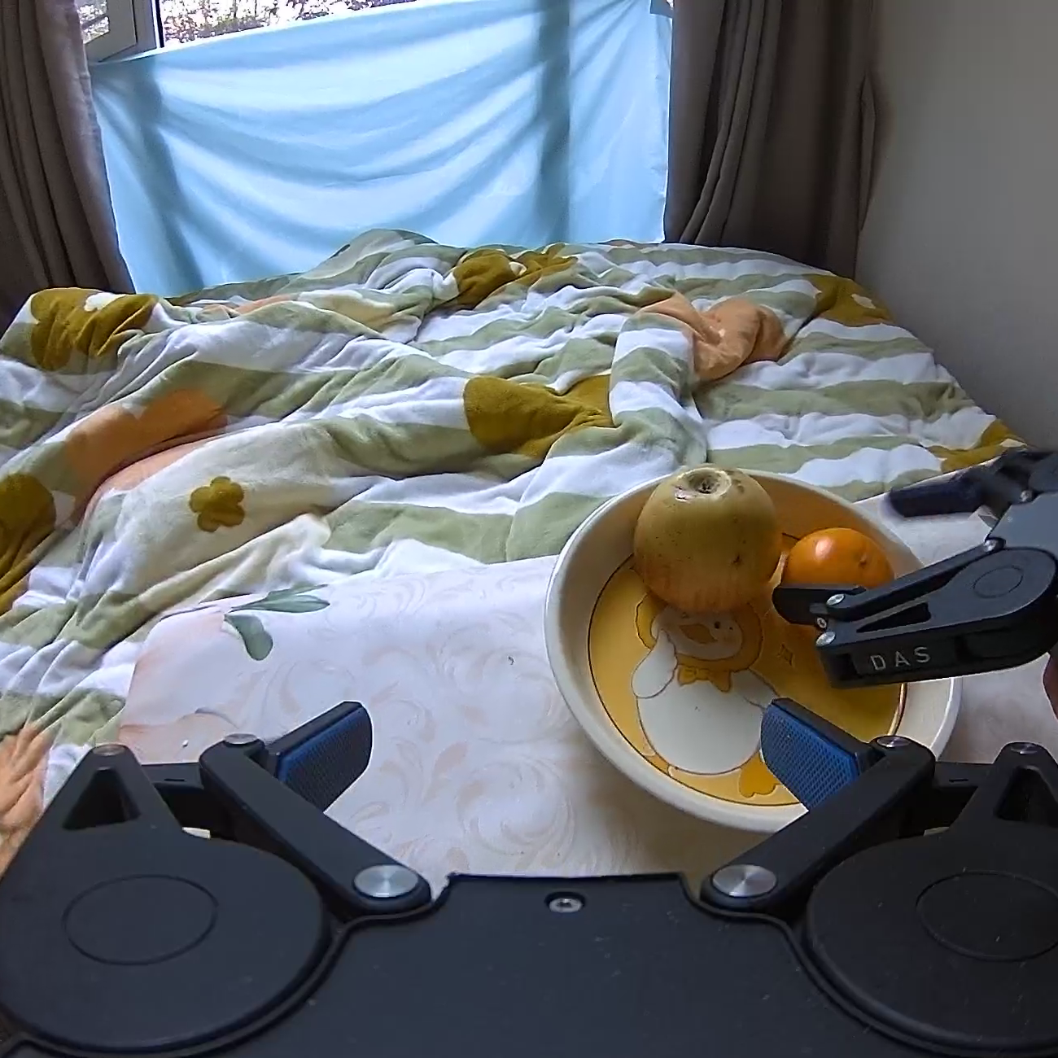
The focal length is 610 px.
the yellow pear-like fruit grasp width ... 67 millimeters
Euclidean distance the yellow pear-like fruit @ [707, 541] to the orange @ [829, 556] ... 58 millimeters
